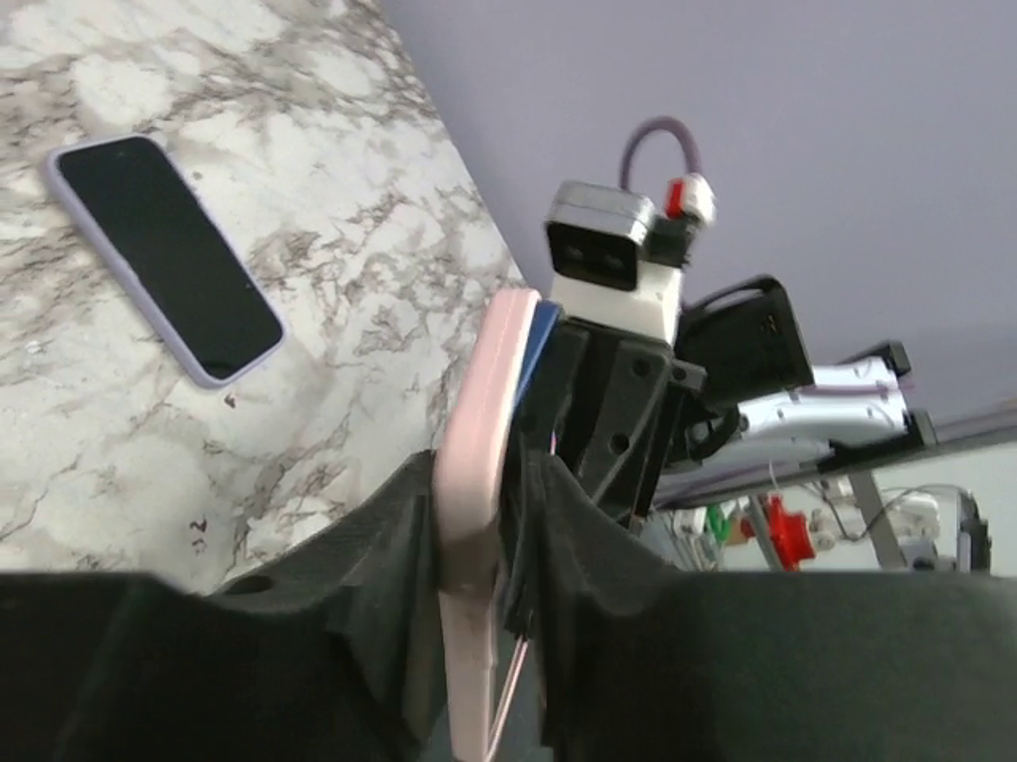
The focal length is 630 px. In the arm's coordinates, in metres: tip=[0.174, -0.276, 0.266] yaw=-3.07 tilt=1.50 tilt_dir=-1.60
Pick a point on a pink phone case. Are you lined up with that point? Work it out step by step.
Pink phone case: pixel (471, 453)
Where the gripper would land if lowered straight down: (36, 612)
Gap right in the image ≈ -0.023 m, after correcting for the viewing angle (in raw pixels, the point is right of the landing spot)
Gap up in the image ≈ -0.009 m, after correcting for the viewing angle (in raw pixels, the point is above the landing spot)
Image right, in the arm's axes = (cos(yaw), sin(yaw)) = (cos(-3.07), sin(-3.07)) = (-0.997, -0.072)
Image up, in the arm's axes = (-sin(yaw), cos(yaw)) = (0.072, -0.997)
Move = gap right × image right + gap up × image up = -0.023 × (-0.997, -0.072) + (-0.009) × (0.072, -0.997) = (0.022, 0.011) m
Target = tip + move = (0.174, -0.276) + (0.022, 0.011) = (0.196, -0.265) m
Length of the move = √(0.022² + 0.011²) = 0.025 m
Lined up (within 0.02 m)? 0.025 ≥ 0.02, so no
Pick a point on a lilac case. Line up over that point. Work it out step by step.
Lilac case: pixel (54, 181)
Where the gripper would land if lowered straight down: (36, 612)
Gap right in the image ≈ -0.076 m, after correcting for the viewing angle (in raw pixels, the point is right of the landing spot)
Gap up in the image ≈ 0.203 m
Image right, in the arm's axes = (cos(yaw), sin(yaw)) = (cos(-3.07), sin(-3.07)) = (-0.997, -0.072)
Image up, in the arm's axes = (-sin(yaw), cos(yaw)) = (0.072, -0.997)
Move = gap right × image right + gap up × image up = -0.076 × (-0.997, -0.072) + 0.203 × (0.072, -0.997) = (0.090, -0.197) m
Target = tip + move = (0.174, -0.276) + (0.090, -0.197) = (0.264, -0.473) m
Length of the move = √(0.090² + (-0.197)²) = 0.217 m
Lined up already (within 0.02 m)? 0.217 ≥ 0.02, so no
